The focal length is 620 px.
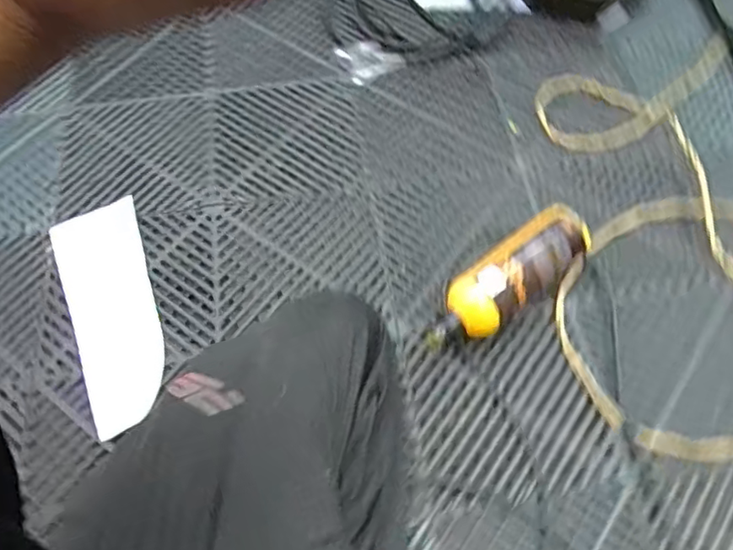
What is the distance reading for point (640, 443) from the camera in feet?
2.04

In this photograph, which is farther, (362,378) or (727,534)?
(727,534)

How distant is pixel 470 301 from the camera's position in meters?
0.64

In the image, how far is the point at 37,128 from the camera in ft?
2.76

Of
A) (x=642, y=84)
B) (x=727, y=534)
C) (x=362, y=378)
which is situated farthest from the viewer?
(x=642, y=84)

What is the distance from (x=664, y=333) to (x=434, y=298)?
258 millimetres

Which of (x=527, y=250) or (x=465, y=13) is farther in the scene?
(x=465, y=13)

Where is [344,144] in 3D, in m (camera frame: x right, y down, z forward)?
(-0.029, -0.174, 0.830)

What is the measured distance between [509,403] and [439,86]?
18.43 inches

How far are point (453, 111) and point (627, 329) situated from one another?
0.38m

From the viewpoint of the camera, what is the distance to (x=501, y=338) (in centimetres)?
68.0

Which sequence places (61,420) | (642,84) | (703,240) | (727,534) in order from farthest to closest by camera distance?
(642,84) > (703,240) > (61,420) > (727,534)

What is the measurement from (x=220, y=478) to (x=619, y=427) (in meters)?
0.40

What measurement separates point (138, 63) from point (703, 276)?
79.4cm

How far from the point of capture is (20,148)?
2.638ft

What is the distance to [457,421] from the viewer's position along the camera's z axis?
64.3cm

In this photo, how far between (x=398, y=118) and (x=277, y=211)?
229 mm

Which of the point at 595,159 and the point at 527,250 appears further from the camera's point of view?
the point at 595,159

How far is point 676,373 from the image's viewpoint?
66.5 centimetres

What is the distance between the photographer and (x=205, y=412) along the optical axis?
1.678ft

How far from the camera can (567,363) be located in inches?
26.51

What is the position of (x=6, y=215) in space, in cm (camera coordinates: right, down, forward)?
(-44.4, -7.3, 76.6)

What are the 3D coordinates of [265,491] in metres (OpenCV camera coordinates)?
(-0.077, 0.164, 0.470)
